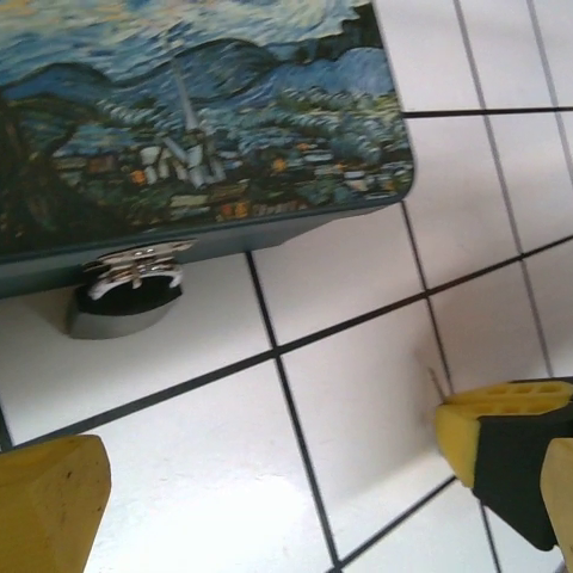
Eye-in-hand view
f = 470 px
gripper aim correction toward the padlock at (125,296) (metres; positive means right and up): [-0.058, +0.010]
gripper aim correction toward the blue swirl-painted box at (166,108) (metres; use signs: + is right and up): [-0.036, +0.062]
